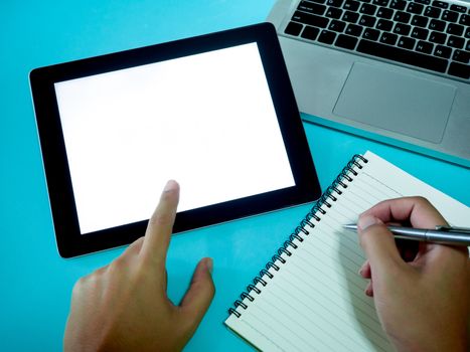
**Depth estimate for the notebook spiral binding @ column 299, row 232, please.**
0.639 metres

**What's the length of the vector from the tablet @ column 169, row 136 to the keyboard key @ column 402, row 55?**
0.260 metres

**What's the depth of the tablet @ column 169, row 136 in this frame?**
0.640 metres

